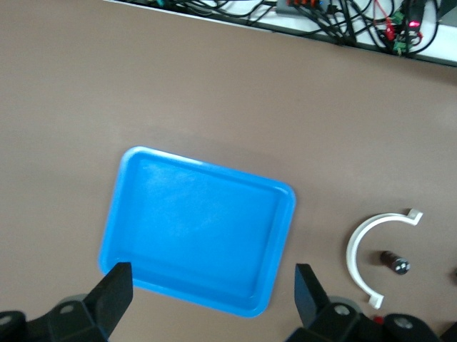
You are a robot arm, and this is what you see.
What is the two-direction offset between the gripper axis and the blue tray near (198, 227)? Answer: left by 5.3 cm; down by 7.6 cm
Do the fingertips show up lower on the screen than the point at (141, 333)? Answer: no
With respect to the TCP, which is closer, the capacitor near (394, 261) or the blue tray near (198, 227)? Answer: the blue tray
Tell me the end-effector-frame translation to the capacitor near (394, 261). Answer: right by 30.0 cm; down by 12.1 cm; forward by 31.3 cm
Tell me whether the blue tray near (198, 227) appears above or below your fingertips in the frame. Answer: above
